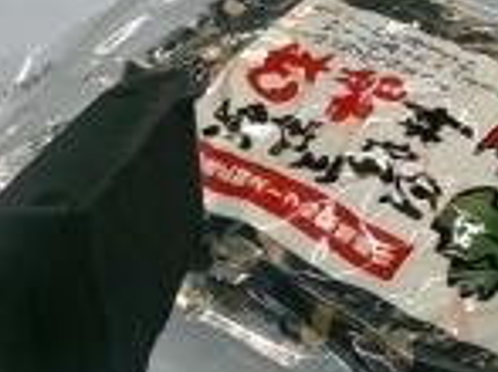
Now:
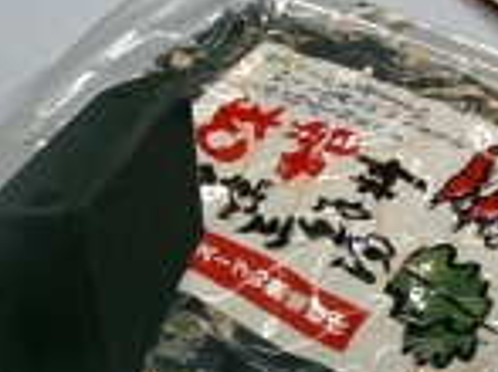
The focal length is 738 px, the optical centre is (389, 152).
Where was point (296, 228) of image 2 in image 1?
[345, 165]
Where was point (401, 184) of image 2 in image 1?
[447, 130]
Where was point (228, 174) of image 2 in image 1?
[279, 113]
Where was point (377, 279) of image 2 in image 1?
[424, 215]
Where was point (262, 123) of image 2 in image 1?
[312, 68]
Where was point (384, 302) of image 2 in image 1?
[430, 237]
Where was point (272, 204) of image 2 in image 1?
[322, 143]
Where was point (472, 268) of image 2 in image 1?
out of view
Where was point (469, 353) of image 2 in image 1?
out of view
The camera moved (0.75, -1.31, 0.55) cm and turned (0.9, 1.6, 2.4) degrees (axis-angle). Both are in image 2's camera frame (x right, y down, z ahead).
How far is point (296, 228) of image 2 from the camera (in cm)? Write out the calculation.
In image 1: (345, 165)
Lens distortion: small
Corrected for the turn = (345, 165) rotated by (-0.9, -1.6, -2.4) degrees = (325, 179)
Shift in y = 179 - 228 = -49 px
Pixels from centre = 179 - 152 = 27 px
Depth = (focal length · move down - pixels from centre · move ahead) / shift = (738 · (-1.31) - 27 · 0.55) / (-49) = (-966.78 - 14.85) / (-49) = -981.63 / (-49) = 20.0 cm
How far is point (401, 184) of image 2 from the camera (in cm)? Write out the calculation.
In image 1: (447, 130)
Lens distortion: small
Corrected for the turn = (447, 130) rotated by (-0.9, -1.6, -2.4) degrees = (426, 140)
Shift in y = 140 - 184 = -44 px
Pixels from centre = 140 - 152 = -12 px
Depth = (focal length · move down - pixels from centre · move ahead) / shift = (738 · (-1.31) - (-12) · 0.55) / (-44) = (-966.78 - (-6.6)) / (-44) = -960.18 / (-44) = 21.8 cm
